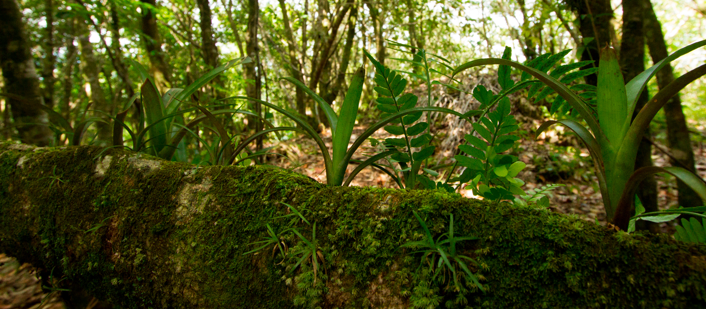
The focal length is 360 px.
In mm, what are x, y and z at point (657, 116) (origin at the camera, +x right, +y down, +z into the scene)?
(4790, -602, 5287)

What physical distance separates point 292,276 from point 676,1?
12497 mm

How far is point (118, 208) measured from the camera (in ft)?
4.21

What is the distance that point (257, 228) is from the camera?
0.98m

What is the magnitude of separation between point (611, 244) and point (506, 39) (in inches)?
498

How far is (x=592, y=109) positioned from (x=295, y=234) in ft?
3.21

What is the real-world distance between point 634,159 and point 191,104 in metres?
1.50

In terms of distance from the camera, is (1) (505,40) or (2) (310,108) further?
(1) (505,40)

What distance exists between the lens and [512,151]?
11.0 ft

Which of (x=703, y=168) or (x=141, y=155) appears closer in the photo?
(x=141, y=155)

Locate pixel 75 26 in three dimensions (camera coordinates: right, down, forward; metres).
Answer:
(-4.76, -2.21, 6.46)

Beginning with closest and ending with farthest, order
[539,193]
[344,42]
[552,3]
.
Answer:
[539,193], [552,3], [344,42]

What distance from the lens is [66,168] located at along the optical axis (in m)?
1.55

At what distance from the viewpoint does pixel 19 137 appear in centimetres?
299

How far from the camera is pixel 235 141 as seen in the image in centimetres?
183

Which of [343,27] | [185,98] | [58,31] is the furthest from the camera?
[58,31]

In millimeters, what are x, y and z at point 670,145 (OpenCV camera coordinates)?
(2236, -66, 2368)

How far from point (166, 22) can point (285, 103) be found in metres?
2.78

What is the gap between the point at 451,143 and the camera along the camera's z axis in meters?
3.74

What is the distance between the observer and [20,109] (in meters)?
3.14

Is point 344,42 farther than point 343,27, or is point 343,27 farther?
point 344,42

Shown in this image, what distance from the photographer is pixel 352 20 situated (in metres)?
5.84

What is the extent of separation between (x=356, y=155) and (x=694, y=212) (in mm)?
3344
